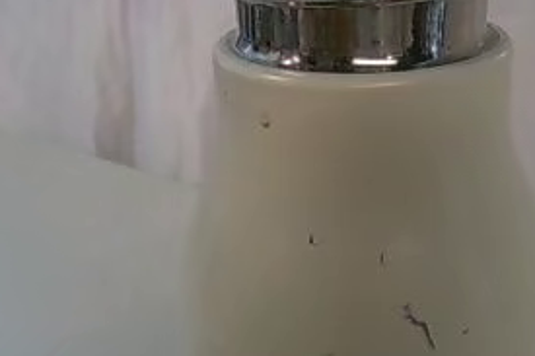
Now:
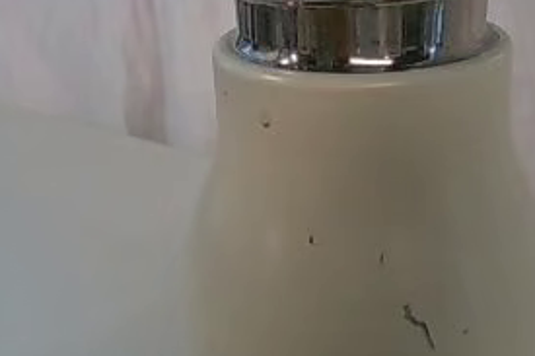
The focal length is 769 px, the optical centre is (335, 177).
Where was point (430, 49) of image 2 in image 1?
moved
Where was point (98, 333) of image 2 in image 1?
[62, 353]
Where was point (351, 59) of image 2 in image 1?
moved
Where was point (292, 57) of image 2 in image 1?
moved
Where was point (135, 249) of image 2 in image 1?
[100, 272]
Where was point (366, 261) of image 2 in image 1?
moved
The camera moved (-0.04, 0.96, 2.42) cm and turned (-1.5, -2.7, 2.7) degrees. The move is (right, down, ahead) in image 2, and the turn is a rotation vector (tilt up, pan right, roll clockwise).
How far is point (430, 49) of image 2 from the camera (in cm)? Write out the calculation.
Match in image 1: it moved, so can't triangulate
Depth ≈ 11.1 cm
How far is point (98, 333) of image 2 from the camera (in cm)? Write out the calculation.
Match in image 1: (62, 353)
Lens distortion: small
Corrected for the turn = (62, 353) rotated by (1.5, 2.7, -2.7) degrees = (111, 341)
Shift in x = 111 - 98 = 13 px
Pixels from centre = 111 - 335 = -224 px
Depth = (focal length · move right - pixels from centre · move ahead) / shift = (769 · (-0.04) - (-224) · 2.42) / 13 = (-30.76 - (-542.08)) / 13 = 511.32 / 13 = 39.3 cm
